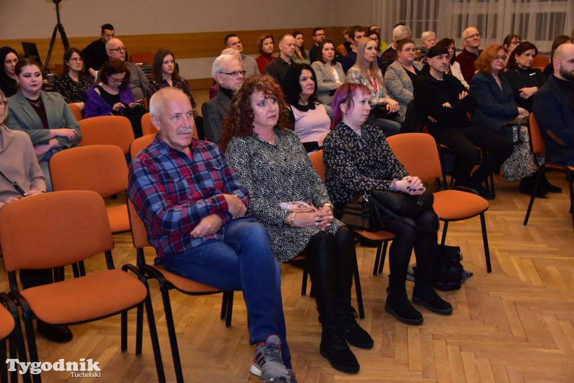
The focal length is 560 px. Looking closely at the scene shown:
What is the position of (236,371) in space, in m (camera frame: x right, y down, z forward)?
(-0.22, 0.77, 2.42)

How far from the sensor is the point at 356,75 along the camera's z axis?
498 cm

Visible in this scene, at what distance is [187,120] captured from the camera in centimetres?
241

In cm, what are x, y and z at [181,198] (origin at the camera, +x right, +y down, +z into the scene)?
(-44, 3, 237)

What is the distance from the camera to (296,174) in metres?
2.70

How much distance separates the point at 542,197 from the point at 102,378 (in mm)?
3743

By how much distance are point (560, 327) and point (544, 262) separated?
82cm

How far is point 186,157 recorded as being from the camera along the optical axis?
243 cm

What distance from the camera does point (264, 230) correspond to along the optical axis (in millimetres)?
2365

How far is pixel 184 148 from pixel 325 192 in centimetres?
74

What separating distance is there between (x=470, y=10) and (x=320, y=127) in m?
5.66

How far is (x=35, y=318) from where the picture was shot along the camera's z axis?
2020 mm

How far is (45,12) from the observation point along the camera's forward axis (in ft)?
30.0

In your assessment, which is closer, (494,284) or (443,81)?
(494,284)

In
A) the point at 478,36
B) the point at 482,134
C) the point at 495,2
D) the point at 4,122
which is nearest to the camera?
the point at 4,122

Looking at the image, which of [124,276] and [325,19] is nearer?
[124,276]

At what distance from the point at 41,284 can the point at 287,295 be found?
1.26 m

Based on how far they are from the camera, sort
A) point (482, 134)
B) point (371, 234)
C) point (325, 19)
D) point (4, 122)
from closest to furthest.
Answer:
1. point (371, 234)
2. point (4, 122)
3. point (482, 134)
4. point (325, 19)

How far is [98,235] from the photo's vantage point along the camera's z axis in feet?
7.90

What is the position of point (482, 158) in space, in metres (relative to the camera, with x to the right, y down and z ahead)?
(1.69, -0.29, 4.87)

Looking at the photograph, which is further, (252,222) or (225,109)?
(225,109)

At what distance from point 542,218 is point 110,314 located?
3.31m

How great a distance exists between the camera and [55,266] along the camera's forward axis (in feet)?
7.68
